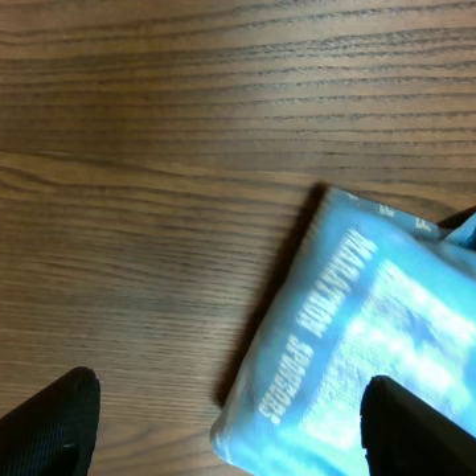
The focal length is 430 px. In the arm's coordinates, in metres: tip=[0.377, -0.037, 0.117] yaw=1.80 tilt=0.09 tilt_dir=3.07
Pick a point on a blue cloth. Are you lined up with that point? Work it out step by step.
Blue cloth: pixel (458, 311)
Where the gripper would land: (226, 216)
Gap right in the picture ≈ 0.101 m
Gap up in the picture ≈ -0.032 m
Picture right, in the arm's axes = (cos(yaw), sin(yaw)) = (cos(1.80), sin(1.80)) = (-0.227, 0.974)
Picture up, in the arm's axes = (-sin(yaw), cos(yaw)) = (-0.974, -0.227)
Move = gap right * picture right + gap up * picture up = 0.101 * (-0.227, 0.974) + (-0.032) * (-0.974, -0.227) = (0.008, 0.106) m
Goal = tip + move = (0.377, -0.037) + (0.008, 0.106) = (0.385, 0.069) m
Length of the move = sqrt(0.008^2 + 0.106^2) = 0.106 m
Lined up (within 0.02 m)? 0.106 >= 0.02, so no
